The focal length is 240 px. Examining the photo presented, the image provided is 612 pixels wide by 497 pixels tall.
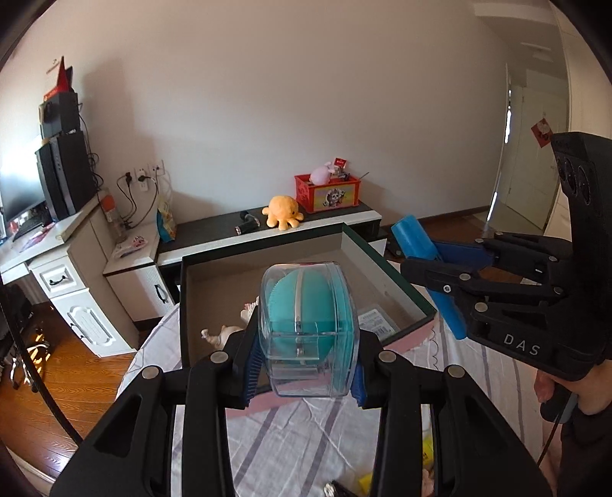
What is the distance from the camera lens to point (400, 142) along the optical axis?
4.897 feet

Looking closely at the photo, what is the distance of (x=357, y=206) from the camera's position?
1369 mm

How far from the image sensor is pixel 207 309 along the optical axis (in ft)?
1.026

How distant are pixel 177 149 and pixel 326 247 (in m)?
1.061

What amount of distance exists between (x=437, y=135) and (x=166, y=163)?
201.6 cm

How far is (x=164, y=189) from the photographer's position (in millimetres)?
1107

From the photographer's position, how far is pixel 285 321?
0.268 feet

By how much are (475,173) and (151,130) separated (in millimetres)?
2956

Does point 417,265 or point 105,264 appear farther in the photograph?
point 105,264

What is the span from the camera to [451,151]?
5.636ft

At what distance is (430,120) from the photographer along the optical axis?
147.3 centimetres

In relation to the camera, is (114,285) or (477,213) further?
(477,213)

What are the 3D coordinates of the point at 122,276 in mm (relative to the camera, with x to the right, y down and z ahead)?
(-832, 119, 870)

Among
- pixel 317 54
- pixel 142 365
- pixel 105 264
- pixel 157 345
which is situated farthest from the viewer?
pixel 317 54

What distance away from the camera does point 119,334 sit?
33.33 inches

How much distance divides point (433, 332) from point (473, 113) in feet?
8.220

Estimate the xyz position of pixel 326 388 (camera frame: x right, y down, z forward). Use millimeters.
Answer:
(11, 57, 86)

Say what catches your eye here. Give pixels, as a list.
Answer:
- clear case (309,328)
